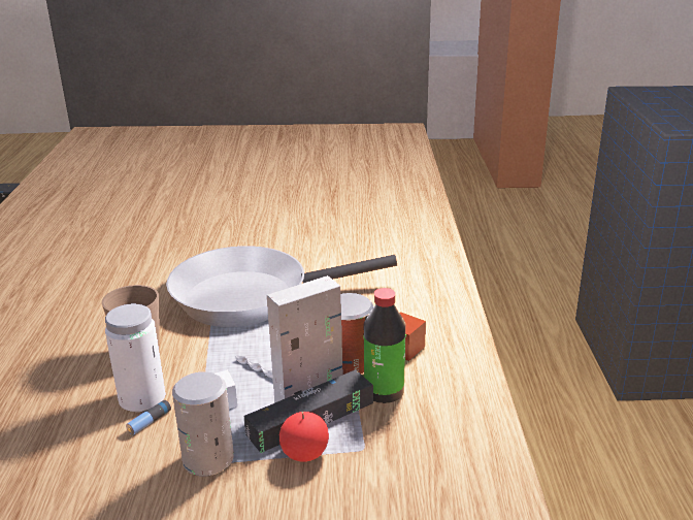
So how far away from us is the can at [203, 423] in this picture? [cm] 96.0 centimeters
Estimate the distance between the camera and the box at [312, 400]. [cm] 107.9 centimeters
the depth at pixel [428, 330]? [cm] 129.5 centimeters
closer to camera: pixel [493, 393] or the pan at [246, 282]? Pixel [493, 393]
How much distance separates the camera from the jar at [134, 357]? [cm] 107.4 centimeters
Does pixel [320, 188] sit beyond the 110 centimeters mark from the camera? Yes
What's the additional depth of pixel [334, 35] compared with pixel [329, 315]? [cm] 109.9 centimeters
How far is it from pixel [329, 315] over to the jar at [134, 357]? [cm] 27.2 centimeters
